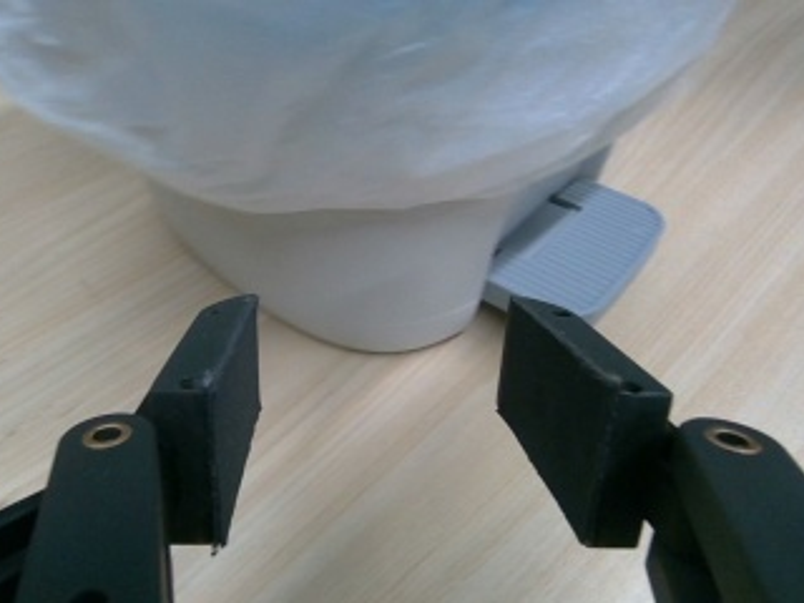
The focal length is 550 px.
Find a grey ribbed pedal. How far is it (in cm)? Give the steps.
Location: (569, 257)
Opposite edges: (527, 219), (616, 292)
Apparent size = √((616 - 527)² + (292 - 219)²) = 115 px
Physical size ≈ 4.0 cm
Depth = focal length × physical size / apparent size = 550 × 4.0 / 115 = 19.1 cm
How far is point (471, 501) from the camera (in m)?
0.16
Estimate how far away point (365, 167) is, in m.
0.12
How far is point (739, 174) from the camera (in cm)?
24.9
